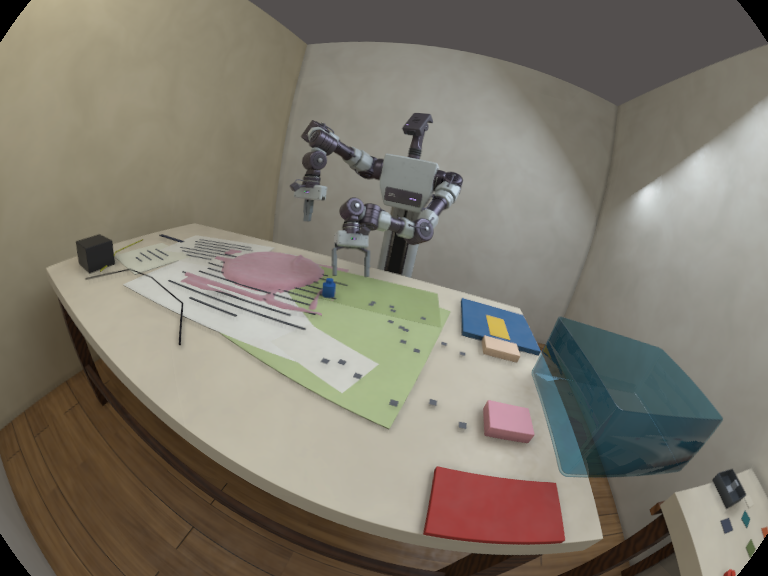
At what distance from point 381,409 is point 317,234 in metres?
2.46

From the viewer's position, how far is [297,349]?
0.59m

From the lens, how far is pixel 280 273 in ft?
3.01

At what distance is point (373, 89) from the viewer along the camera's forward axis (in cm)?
209.5

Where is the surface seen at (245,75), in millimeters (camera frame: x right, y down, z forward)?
(-1126, -1728, 1560)

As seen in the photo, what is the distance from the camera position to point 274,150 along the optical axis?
2.36 meters

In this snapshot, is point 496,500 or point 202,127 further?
point 202,127

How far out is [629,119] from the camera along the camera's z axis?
4.491ft

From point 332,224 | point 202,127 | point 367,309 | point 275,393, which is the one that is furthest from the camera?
point 332,224

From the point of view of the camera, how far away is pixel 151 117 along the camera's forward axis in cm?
100.5

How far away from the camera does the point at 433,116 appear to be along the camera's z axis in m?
2.07

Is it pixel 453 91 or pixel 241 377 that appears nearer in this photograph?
pixel 241 377

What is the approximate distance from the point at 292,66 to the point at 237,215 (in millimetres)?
1623

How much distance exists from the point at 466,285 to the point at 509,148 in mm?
1330

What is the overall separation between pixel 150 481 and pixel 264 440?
99.8cm

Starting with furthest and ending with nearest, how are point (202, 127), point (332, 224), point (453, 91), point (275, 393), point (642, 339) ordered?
point (332, 224) → point (453, 91) → point (202, 127) → point (642, 339) → point (275, 393)

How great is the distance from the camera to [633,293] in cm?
133.3

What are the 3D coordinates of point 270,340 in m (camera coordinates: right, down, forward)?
(-0.263, 0.122, 0.591)

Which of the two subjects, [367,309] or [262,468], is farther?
[367,309]

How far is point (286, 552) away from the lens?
607 millimetres

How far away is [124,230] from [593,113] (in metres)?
3.77

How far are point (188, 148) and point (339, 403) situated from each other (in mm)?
1979

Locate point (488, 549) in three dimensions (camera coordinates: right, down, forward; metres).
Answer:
(0.154, 0.385, 0.252)
